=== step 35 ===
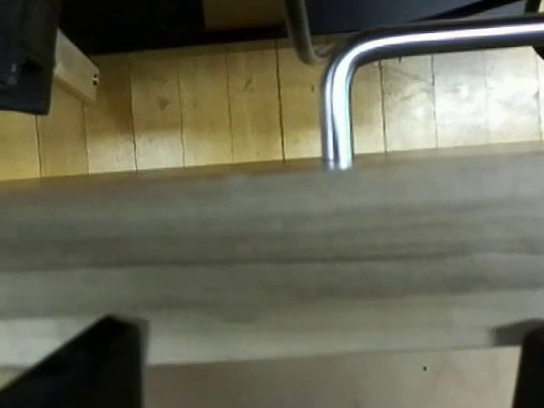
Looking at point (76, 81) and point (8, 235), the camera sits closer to point (8, 235).
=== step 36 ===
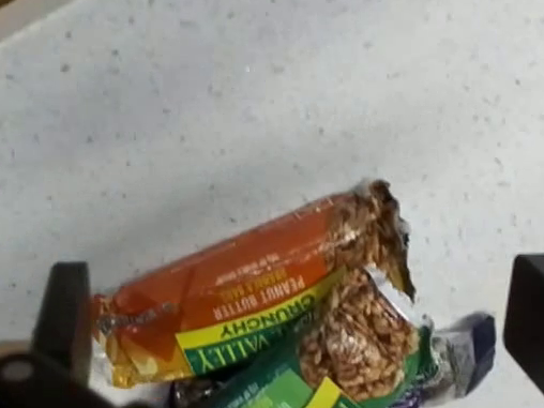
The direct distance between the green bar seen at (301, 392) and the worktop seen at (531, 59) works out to 14 centimeters.
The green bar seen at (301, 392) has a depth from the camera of 28 centimeters.
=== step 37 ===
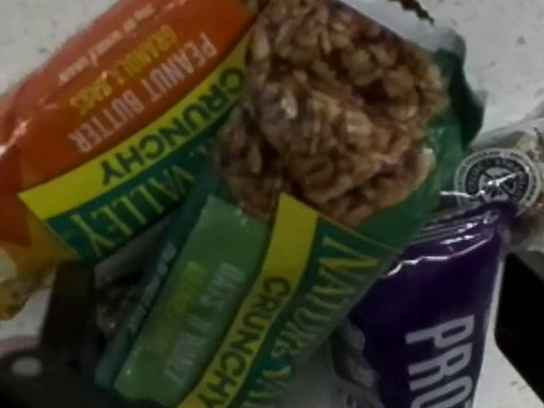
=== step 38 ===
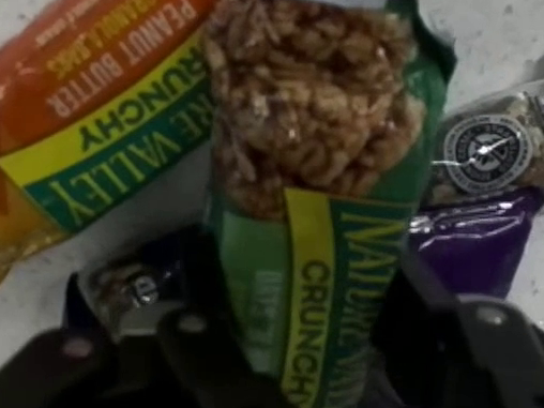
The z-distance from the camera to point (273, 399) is 10 centimeters.
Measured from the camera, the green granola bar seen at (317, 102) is 13 centimeters away.
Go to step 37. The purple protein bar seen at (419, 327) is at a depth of 19 centimeters.
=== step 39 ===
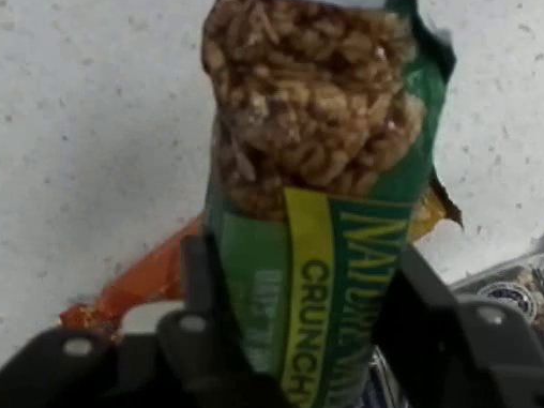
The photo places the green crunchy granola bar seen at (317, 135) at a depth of 13 centimeters.
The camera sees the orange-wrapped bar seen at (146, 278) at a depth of 23 centimeters.
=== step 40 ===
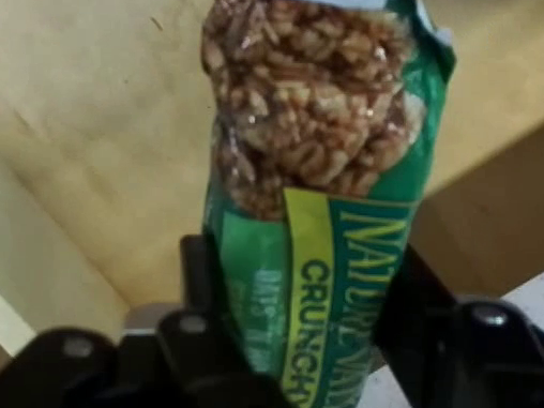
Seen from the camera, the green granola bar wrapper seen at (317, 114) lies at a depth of 13 centimeters.
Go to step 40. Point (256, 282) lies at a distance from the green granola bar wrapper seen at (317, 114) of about 3 centimeters.
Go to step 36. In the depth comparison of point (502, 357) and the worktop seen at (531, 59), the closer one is the worktop seen at (531, 59).
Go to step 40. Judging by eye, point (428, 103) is 14 centimeters from the camera.
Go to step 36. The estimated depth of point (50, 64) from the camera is 24 centimeters.
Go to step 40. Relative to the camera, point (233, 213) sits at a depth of 14 centimeters.
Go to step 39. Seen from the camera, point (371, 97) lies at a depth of 13 centimeters.
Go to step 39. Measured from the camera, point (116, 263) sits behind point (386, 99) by 11 centimeters.
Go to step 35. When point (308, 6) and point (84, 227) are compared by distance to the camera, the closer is point (84, 227).
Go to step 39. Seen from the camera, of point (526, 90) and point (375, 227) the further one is point (526, 90).
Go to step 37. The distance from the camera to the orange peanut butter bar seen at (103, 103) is 15 centimeters.
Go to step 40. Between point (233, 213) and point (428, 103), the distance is 4 centimeters.
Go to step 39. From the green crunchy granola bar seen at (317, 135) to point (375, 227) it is 2 centimeters.
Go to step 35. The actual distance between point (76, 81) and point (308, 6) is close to 59 centimeters.
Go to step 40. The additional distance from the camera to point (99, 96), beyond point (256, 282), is 17 centimeters.
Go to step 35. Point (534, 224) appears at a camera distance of 12 centimeters.
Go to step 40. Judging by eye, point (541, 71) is 34 centimeters from the camera.
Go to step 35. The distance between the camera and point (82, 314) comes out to 12 centimeters.
